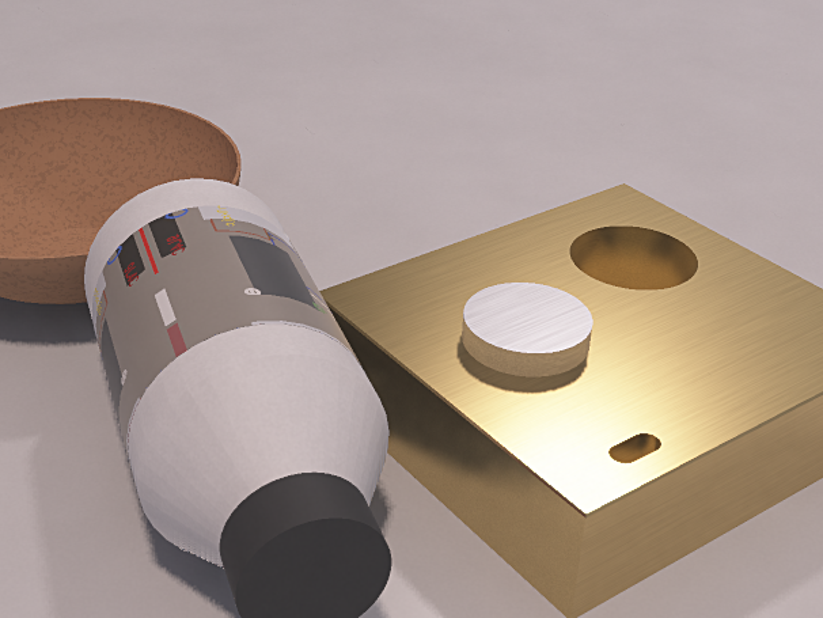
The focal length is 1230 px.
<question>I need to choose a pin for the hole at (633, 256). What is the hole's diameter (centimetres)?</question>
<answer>3.3 cm</answer>
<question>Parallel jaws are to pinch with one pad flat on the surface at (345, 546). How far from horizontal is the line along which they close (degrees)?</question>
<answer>0°</answer>
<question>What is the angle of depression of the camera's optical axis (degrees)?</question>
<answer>33°</answer>
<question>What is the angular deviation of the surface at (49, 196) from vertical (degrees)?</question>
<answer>54°</answer>
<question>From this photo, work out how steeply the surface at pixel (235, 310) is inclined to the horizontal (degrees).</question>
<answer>1°</answer>
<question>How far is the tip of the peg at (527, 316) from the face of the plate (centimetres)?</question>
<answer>0.6 cm</answer>
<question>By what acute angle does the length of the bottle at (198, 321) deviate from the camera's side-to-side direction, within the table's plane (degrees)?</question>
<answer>70°</answer>
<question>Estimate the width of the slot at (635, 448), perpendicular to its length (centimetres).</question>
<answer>0.6 cm</answer>
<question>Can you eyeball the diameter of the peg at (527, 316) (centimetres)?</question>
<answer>3.0 cm</answer>
